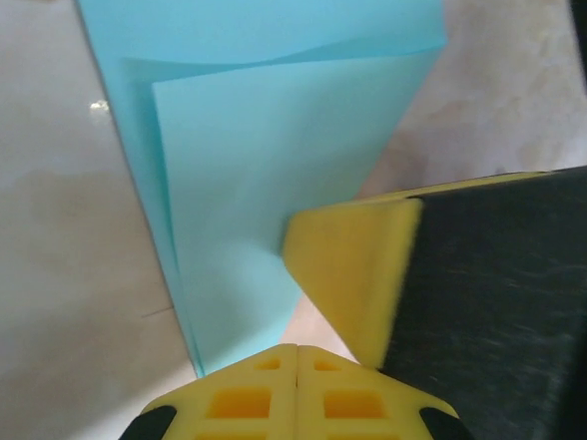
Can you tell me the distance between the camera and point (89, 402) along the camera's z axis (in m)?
0.086

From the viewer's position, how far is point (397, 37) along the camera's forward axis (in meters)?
0.111

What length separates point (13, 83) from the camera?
0.213 ft

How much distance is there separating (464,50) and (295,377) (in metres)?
0.117

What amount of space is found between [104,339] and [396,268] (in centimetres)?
6.3

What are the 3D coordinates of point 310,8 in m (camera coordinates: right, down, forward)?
(0.004, -0.050, 0.093)

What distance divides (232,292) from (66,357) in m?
0.038

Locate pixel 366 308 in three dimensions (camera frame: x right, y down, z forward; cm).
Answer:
(1.3, 1.6, 7.2)

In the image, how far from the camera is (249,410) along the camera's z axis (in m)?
0.073

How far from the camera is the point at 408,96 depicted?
11.9 cm

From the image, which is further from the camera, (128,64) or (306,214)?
(306,214)

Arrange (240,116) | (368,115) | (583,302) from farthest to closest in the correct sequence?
(368,115) → (240,116) → (583,302)

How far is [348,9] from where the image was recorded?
0.100m

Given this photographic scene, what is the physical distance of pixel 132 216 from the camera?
81 millimetres

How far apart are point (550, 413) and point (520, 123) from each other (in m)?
0.133

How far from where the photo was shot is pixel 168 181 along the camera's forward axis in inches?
3.30

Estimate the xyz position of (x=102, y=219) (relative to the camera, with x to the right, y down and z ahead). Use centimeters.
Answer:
(-3.8, 0.0, 7.8)

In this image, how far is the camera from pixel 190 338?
96 mm

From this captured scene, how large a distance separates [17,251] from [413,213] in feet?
0.233

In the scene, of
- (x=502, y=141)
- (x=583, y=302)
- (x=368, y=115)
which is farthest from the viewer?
(x=502, y=141)

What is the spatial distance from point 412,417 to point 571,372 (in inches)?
1.01

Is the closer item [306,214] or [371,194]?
[306,214]

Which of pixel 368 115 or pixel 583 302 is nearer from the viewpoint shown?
pixel 583 302
